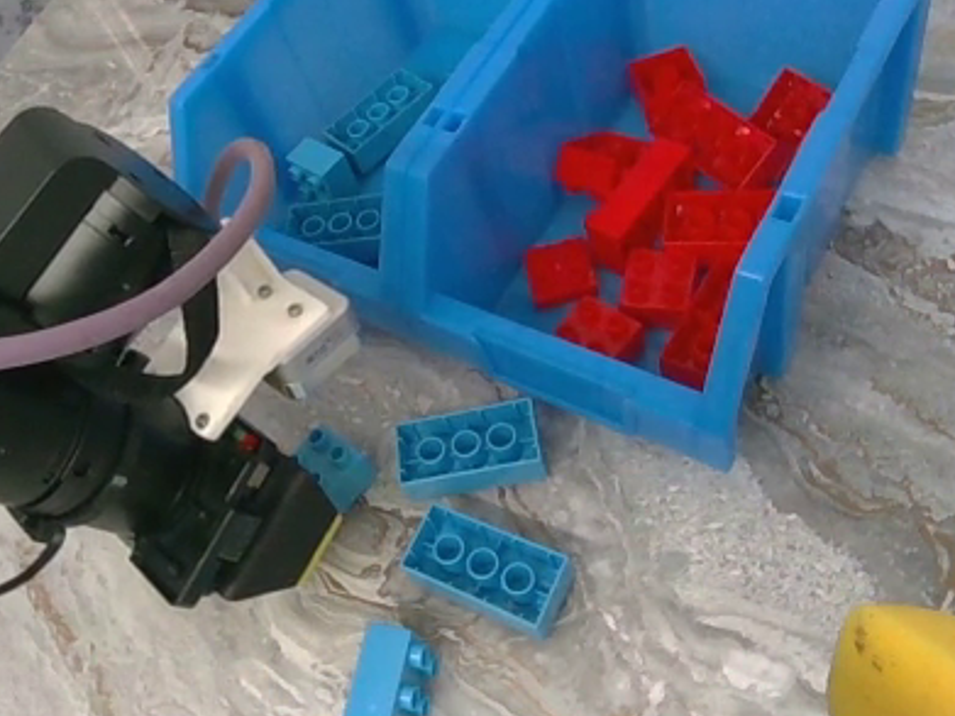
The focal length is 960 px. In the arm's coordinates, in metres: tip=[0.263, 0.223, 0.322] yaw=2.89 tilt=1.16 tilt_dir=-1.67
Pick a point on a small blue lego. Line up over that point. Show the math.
Small blue lego: at (338, 465)
Spot straight below the gripper: below the image
Error right in the image: about -0.103 m
Error up in the image: about 0.187 m
Image right, in the arm's axes = (cos(yaw), sin(yaw)) = (cos(2.89), sin(2.89)) = (-0.969, 0.249)
Image up, in the arm's axes = (-sin(yaw), cos(yaw)) = (-0.249, -0.969)
Move = error right * image right + error up * image up = -0.103 * (-0.969, 0.249) + 0.187 * (-0.249, -0.969) = (0.053, -0.207) m
Goal = tip + move = (0.263, 0.223) + (0.053, -0.207) = (0.316, 0.016) m
Distance to move = sqrt(0.053^2 + (-0.207)^2) = 0.214 m
Already lined up (within 0.02 m)? 0.214 >= 0.02, so no
